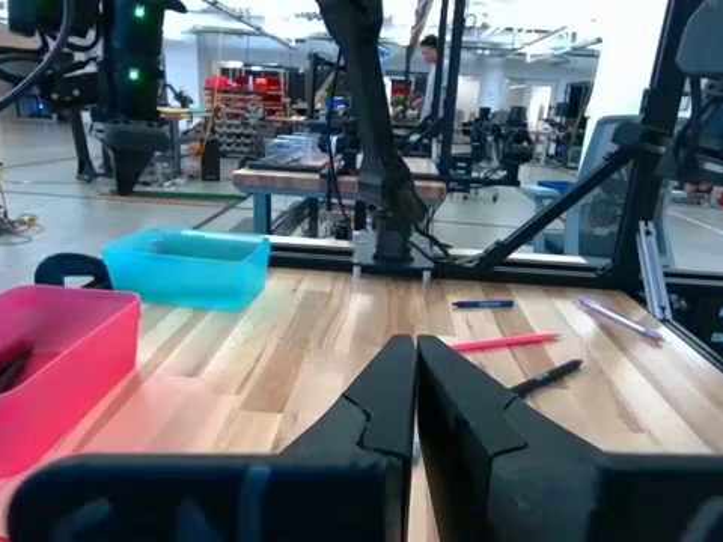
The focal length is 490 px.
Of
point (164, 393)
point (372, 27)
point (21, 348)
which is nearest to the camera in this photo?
point (164, 393)

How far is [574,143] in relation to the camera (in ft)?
14.269

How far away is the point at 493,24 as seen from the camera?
13.321 ft

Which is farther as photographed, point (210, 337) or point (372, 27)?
point (372, 27)

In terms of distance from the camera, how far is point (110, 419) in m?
0.398

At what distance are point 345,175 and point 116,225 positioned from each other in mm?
2842

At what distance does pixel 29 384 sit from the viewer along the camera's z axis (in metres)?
0.324

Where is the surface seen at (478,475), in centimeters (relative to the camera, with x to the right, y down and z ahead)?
(1.5, 2.7, 6.2)

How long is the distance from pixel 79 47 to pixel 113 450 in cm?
37.0

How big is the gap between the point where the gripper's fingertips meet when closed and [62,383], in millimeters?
346

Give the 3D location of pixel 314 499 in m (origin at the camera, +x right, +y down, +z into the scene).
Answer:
(-0.003, 0.016, 0.034)

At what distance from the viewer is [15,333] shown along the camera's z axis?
47.2cm

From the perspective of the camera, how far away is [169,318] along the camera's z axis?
1.911 ft

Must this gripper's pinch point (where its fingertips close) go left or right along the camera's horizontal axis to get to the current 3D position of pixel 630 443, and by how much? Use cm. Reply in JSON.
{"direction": "right", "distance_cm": 20.9}

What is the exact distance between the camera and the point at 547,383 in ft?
1.548

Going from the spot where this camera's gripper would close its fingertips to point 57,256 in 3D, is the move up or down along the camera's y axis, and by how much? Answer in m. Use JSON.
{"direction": "up", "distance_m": 0.038}

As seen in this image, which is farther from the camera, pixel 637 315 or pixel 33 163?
pixel 33 163

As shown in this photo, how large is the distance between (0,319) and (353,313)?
360 mm

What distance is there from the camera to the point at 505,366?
504 mm

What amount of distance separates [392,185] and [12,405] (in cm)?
52.8

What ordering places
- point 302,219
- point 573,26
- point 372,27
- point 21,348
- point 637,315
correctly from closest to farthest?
1. point 21,348
2. point 372,27
3. point 637,315
4. point 302,219
5. point 573,26

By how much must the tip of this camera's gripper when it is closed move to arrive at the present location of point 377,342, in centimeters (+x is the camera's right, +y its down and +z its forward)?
(0.5, 6.0, 43.6)

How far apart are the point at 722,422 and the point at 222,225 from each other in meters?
3.601

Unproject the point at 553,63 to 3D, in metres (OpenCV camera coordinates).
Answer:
(1.709, -1.839, 4.271)

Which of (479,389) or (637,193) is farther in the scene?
(637,193)

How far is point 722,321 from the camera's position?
73.1 cm

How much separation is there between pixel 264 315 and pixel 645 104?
0.590 m
